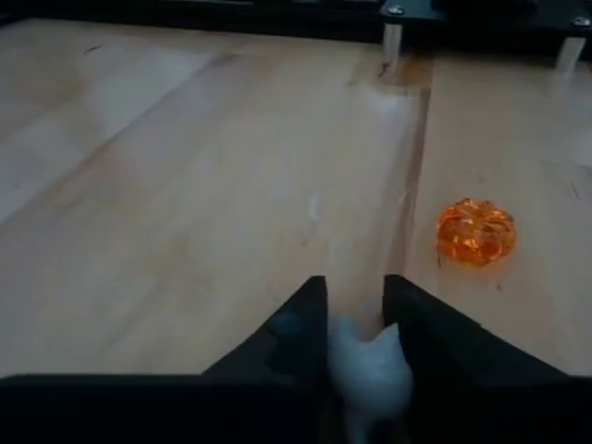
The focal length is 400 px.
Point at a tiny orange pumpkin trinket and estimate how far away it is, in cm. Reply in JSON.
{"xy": [477, 234], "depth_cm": 12.7}
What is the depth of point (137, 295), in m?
0.12
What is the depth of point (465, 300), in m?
0.12
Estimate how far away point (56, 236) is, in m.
0.14
